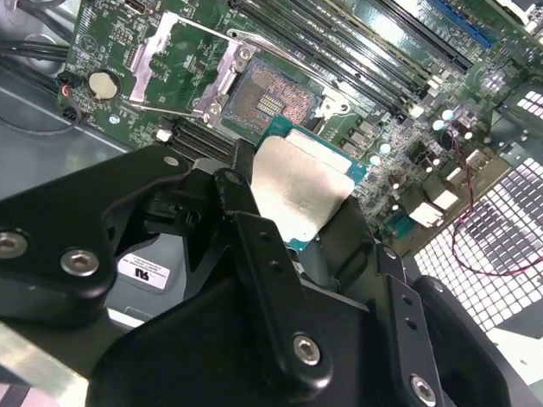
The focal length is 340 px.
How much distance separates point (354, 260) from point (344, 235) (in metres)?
0.013

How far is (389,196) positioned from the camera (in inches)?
11.82

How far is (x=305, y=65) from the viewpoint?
24.0 cm

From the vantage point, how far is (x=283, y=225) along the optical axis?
0.152m

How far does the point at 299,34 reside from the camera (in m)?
0.229

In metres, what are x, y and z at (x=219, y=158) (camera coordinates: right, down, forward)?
(-0.043, -0.038, 0.284)

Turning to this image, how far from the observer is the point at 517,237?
21.4cm

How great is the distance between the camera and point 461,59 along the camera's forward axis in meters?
0.226

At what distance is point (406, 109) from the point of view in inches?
9.55

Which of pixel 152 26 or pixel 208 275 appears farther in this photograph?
pixel 152 26

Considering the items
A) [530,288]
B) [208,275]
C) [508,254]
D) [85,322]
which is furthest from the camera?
[508,254]

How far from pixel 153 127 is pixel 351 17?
16.7cm

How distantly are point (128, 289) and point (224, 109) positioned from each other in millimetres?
144

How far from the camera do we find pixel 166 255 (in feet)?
0.738

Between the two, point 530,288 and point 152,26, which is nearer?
point 530,288

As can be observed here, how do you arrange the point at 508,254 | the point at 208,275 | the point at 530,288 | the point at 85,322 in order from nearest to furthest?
the point at 85,322
the point at 208,275
the point at 530,288
the point at 508,254

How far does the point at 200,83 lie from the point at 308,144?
0.150 metres

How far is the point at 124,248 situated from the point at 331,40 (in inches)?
7.91

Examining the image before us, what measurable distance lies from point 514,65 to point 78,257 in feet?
0.949

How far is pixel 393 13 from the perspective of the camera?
218 mm

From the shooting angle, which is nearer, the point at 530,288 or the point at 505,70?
the point at 530,288

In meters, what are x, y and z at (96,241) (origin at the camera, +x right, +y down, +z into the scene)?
(-0.034, 0.007, 0.065)

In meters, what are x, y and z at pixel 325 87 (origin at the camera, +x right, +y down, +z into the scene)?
(0.040, -0.085, 0.248)
